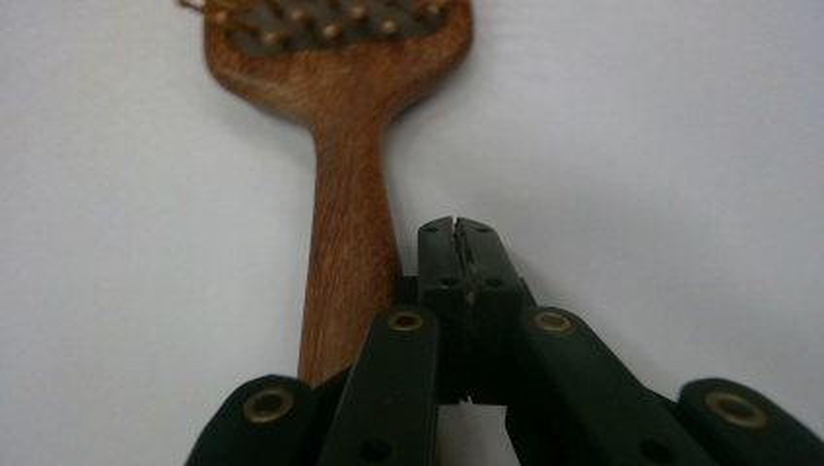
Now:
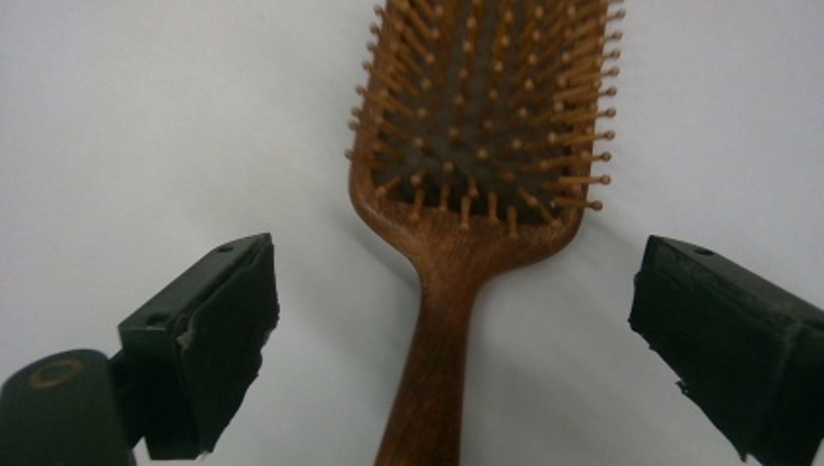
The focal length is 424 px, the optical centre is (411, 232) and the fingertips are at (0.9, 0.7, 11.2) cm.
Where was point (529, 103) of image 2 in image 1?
out of view
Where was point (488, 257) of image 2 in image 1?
[379, 79]
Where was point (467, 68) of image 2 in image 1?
out of view
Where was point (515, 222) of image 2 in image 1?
[399, 38]
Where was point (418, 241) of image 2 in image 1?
[294, 87]
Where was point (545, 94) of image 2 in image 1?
out of view
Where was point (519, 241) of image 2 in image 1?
[410, 55]
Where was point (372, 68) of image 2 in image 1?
out of view
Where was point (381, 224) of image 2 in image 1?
[246, 85]
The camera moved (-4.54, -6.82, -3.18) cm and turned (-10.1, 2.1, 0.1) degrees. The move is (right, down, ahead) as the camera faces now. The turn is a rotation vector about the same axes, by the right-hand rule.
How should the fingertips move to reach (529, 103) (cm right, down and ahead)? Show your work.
Match in image 1: out of view, so can't triangulate
Estimated depth ≈ 13.6 cm
Right of the camera = (x − centre x) × depth ÷ focal length = (529 − 411) × 13.6 ÷ 424 = 3.8 cm
Down from the camera = (y − centre y) × depth ÷ focal length = (103 − 232) × 13.6 ÷ 424 = -4.1 cm
Offset = (right, down, depth) − fingertips = (3.8, -4.1, 13.6) − (0.9, 0.7, 11.2) = (2.9, -4.8, 2.4) cm
Would the fingertips close on that exact spot? no
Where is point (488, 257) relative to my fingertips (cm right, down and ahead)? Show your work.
Match in image 1: (379, 79)
Lens distortion: small
Without the rotation = (379, 79) rotated by (10.1, -2.1, -0.1) degrees = (359, -13)
Shift in y = -13 − 257 = -270 px
Pixels from centre = -13 − 232 = -245 px
Depth = (focal length × move down − pixels from centre × move ahead) ÷ shift = (424 × (-6.82) − (-245) × (-3.18)) ÷ (-270) = (-2891.68 − 779.1) ÷ (-270) = -3670.78 ÷ (-270) = 13.6 cm
Right of the camera = (x − centre x) × depth ÷ focal length = (488 − 411) × 13.6 ÷ 424 = 2.5 cm
Down from the camera = (y − centre y) × depth ÷ focal length = (257 − 232) × 13.6 ÷ 424 = 0.8 cm
Offset = (right, down, depth) − fingertips = (2.5, 0.8, 13.6) − (0.9, 0.7, 11.2) = (1.6, 0.1, 2.4) cm
Would the fingertips close on that exact spot? no
